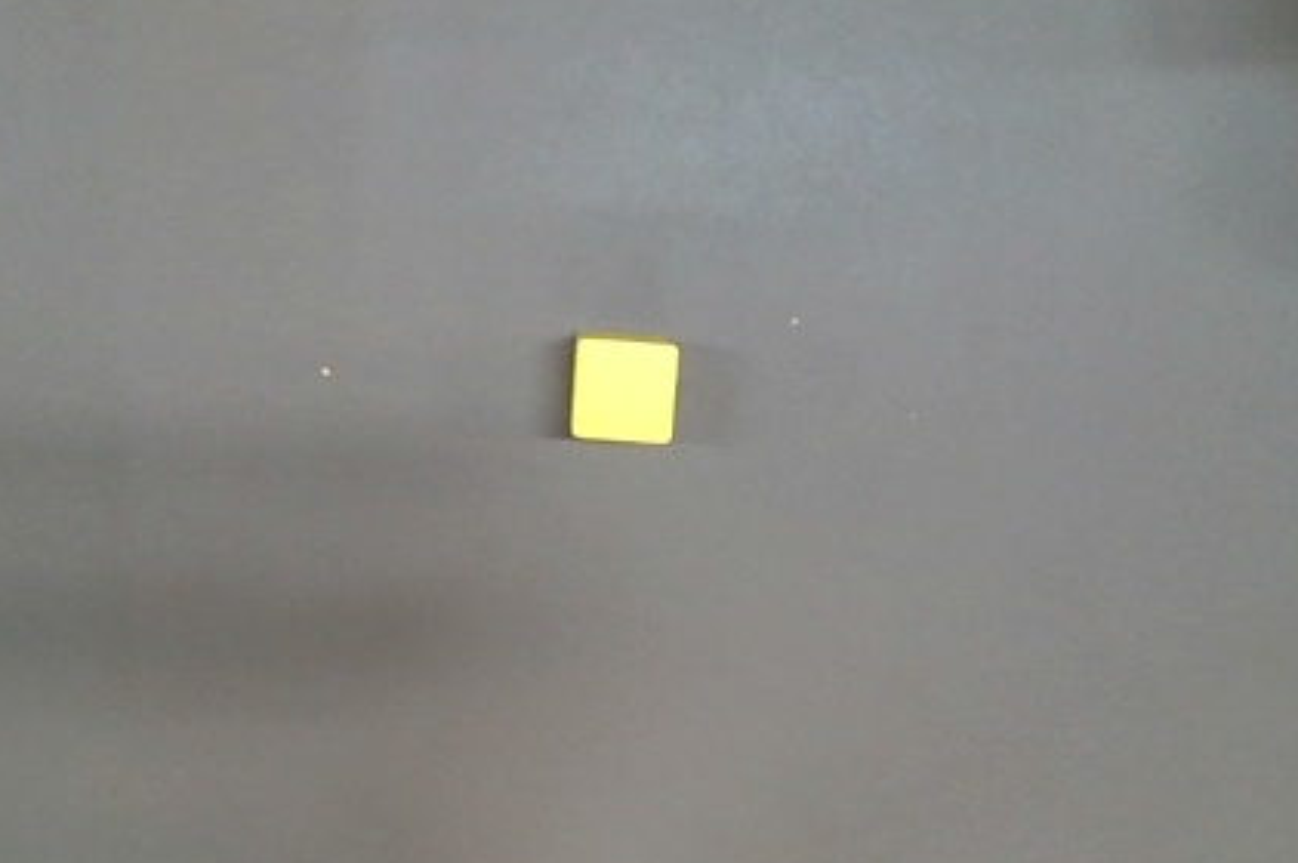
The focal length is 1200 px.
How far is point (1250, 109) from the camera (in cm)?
60.6
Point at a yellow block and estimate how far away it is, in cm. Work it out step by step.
Location: (627, 374)
Edges: (621, 439), (627, 337)
Span in pixels = sqrt((627 - 621)**2 + (439 - 337)**2) = 102 px
Real span ~ 5.0 cm
Depth = focal length * real span / span in pixels = 1200 * 5.0 / 102 = 58.8 cm
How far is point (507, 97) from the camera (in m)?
0.603
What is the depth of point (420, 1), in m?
0.594
